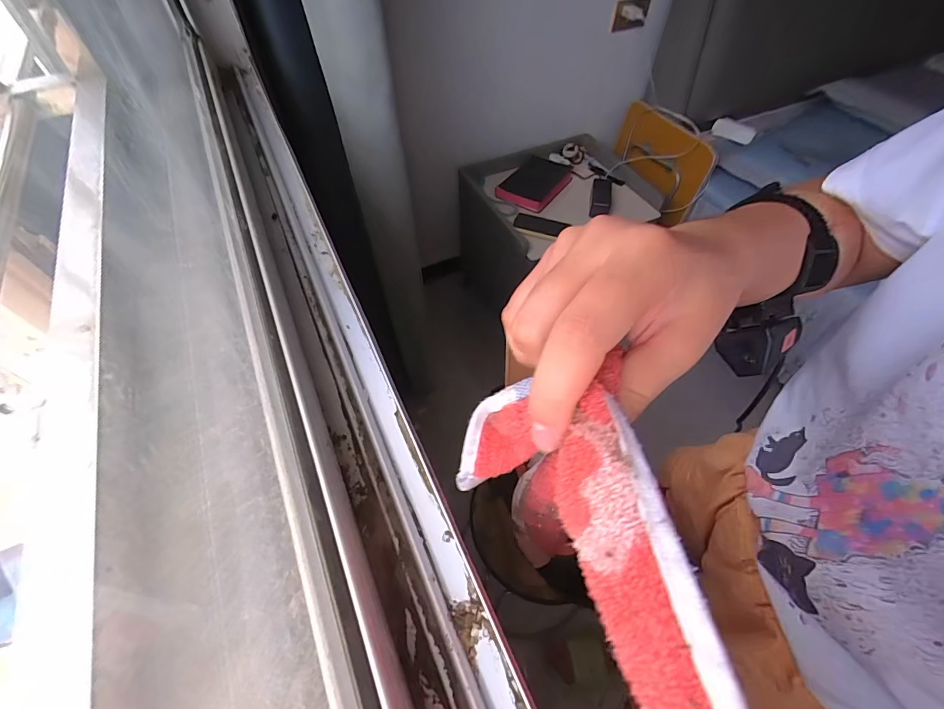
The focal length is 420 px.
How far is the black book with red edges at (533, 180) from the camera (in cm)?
128.1
